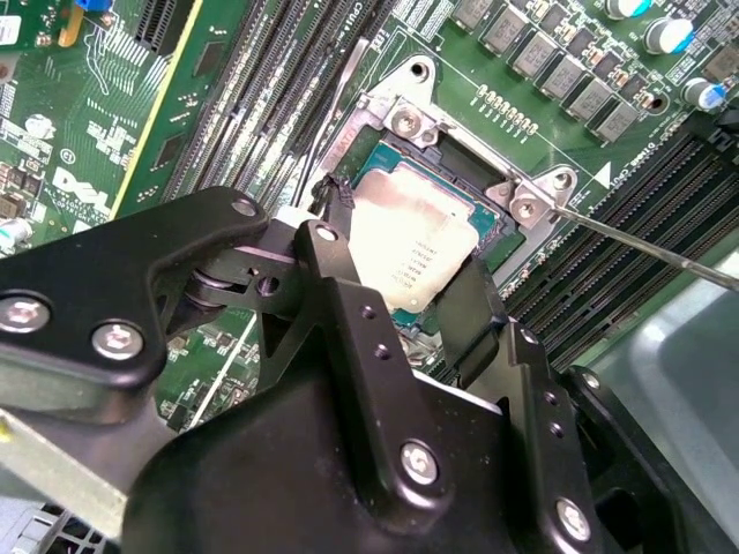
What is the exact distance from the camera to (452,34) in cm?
12.7

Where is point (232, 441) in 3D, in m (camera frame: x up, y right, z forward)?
(-0.022, -0.018, 0.061)

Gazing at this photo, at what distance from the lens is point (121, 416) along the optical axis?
0.208 ft

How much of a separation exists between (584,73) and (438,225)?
0.059m

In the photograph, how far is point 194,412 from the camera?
0.214 m

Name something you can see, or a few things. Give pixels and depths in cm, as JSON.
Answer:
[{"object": "socket", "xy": [433, 156], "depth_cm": 14.3}]

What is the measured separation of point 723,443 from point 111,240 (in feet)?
0.528

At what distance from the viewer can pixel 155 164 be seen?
13.0 centimetres

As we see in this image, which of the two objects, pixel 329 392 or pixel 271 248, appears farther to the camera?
pixel 271 248

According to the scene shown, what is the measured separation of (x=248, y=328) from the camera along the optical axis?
0.186 m

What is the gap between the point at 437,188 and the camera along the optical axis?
0.470 ft

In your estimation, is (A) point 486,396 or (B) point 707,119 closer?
(A) point 486,396

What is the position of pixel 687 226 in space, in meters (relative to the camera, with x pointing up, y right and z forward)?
(0.015, 0.104, 0.147)

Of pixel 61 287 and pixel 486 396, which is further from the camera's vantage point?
pixel 486 396

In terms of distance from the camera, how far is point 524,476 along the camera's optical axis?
7.6 cm

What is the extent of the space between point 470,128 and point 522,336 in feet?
0.212

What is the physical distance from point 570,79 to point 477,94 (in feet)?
0.084

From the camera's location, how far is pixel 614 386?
167 millimetres
